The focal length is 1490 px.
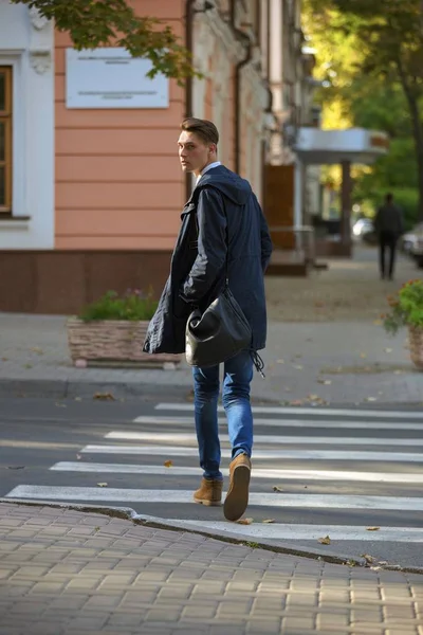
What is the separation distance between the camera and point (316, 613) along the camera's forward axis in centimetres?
503

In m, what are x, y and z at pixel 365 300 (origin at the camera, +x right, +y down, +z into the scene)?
(2.67, -0.30, 25.89)

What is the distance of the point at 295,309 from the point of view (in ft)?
76.1

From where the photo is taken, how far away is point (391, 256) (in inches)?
1340

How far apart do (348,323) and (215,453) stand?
1319cm

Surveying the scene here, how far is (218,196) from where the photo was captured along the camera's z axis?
7059 mm

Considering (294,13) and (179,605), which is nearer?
(179,605)

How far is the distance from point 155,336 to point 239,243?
0.63 metres

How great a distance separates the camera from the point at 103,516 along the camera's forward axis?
6691mm

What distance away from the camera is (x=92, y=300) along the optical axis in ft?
66.3

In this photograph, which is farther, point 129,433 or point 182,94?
point 182,94

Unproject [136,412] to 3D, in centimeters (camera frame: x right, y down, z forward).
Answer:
(-60, 76, 1192)

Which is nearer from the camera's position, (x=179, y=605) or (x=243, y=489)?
(x=179, y=605)

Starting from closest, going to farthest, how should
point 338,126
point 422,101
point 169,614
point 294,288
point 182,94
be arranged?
point 169,614, point 182,94, point 294,288, point 422,101, point 338,126

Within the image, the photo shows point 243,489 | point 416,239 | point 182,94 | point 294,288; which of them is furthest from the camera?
point 416,239

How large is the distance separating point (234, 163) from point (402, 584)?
23.2 metres

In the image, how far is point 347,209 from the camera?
154 feet

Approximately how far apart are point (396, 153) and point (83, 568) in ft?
241

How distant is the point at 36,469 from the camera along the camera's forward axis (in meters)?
8.63

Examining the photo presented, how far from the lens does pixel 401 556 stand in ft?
21.2

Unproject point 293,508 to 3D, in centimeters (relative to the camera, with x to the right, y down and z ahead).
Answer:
(42, 97, 757)

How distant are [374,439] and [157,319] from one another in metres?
3.47

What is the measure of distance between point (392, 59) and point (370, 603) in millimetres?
32725
